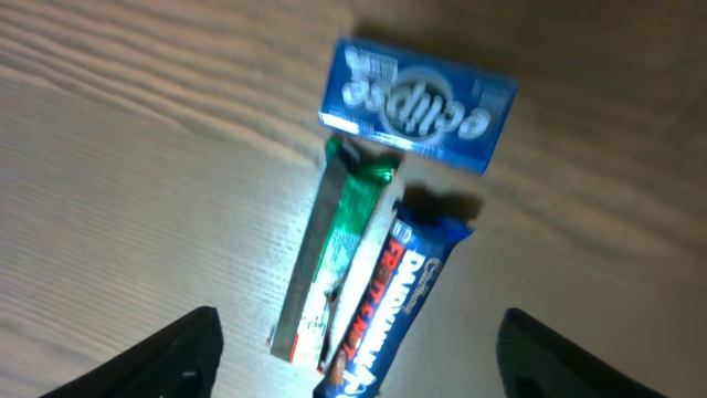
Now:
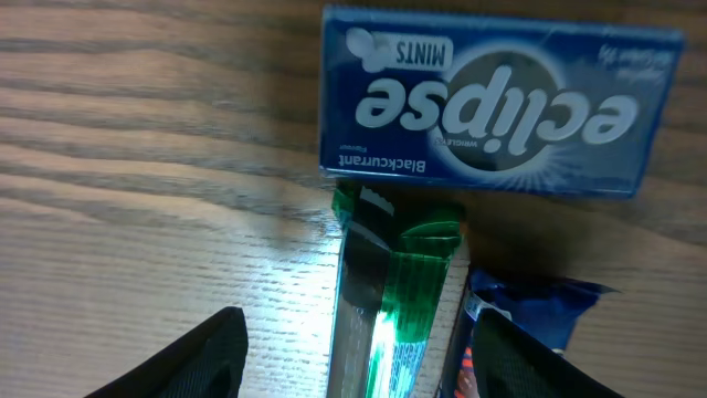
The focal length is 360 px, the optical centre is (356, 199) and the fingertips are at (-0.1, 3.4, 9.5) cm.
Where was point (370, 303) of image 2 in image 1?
[332, 205]
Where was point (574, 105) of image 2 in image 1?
[456, 110]
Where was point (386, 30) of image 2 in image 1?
[366, 49]
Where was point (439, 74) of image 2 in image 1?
[388, 79]
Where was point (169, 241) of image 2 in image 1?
[225, 151]
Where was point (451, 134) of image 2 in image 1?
[389, 116]
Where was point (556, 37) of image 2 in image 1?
[452, 70]
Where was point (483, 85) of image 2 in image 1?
[409, 90]
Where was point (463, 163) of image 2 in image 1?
[395, 132]
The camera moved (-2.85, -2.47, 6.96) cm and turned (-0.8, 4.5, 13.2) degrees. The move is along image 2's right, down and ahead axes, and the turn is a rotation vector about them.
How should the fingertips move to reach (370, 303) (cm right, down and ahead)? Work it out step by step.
In image 1: (332, 205)
Lens distortion: small
Without the rotation = (332, 205) rotated by (0.8, -4.5, -13.2) degrees = (305, 209)
Parallax in y = 209 - 303 = -94 px
Pixels from centre = 209 - 199 = 10 px
Depth = (focal length · move down - pixels from centre · move ahead) / parallax = (360 · (-2.47) - 10 · 6.96) / (-94) = (-889.2 - 69.6) / (-94) = -958.8 / (-94) = 10.2 cm
Right of the camera = (x - centre x) · depth / focal length = (370 - 356) · 10.2 / 360 = 0.4 cm
Down from the camera = (y - centre y) · depth / focal length = (303 - 199) · 10.2 / 360 = 2.9 cm
Offset = (right, down, depth) - fingertips = (0.4, 2.9, 10.2) - (-0.1, 3.4, 9.5) = (0.5, -0.5, 0.7) cm
Between the fingers? maybe
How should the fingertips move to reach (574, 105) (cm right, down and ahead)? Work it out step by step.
In image 1: (456, 110)
Lens distortion: small
Without the rotation = (456, 110) rotated by (0.8, -4.5, -13.2) degrees = (404, 89)
Parallax in x = 404 - 574 = -170 px
Pixels from centre = 404 - 356 = 48 px
Depth = (focal length · move right - pixels from centre · move ahead) / parallax = (360 · (-2.85) - 48 · 6.96) / (-170) = (-1026 - 334.08) / (-170) = -1360.08 / (-170) = 8.0 cm
Right of the camera = (x - centre x) · depth / focal length = (574 - 356) · 8.0 / 360 = 4.8 cm
Down from the camera = (y - centre y) · depth / focal length = (105 - 199) · 8.0 / 360 = -2.1 cm
Offset = (right, down, depth) - fingertips = (4.8, -2.1, 8.0) - (-0.1, 3.4, 9.5) = (4.9, -5.5, -1.5) cm
Between the fingers? no
